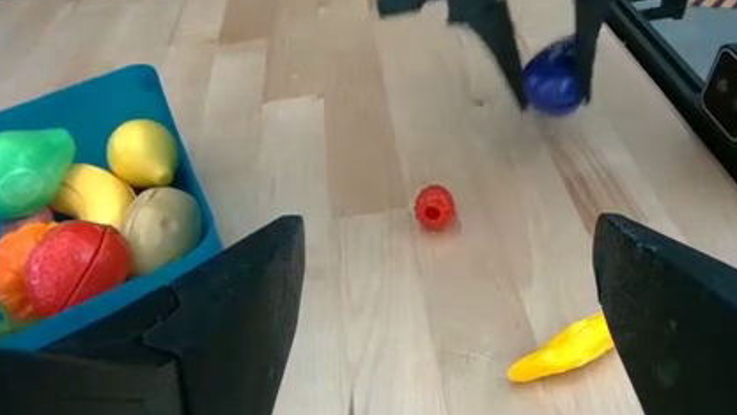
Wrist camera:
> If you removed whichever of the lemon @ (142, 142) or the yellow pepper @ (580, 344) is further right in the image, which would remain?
the lemon
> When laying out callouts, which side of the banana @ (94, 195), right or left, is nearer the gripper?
right
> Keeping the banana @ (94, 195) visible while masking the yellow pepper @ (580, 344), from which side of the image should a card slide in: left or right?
right
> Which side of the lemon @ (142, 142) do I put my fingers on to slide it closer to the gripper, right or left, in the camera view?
left
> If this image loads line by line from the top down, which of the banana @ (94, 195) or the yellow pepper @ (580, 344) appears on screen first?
the banana
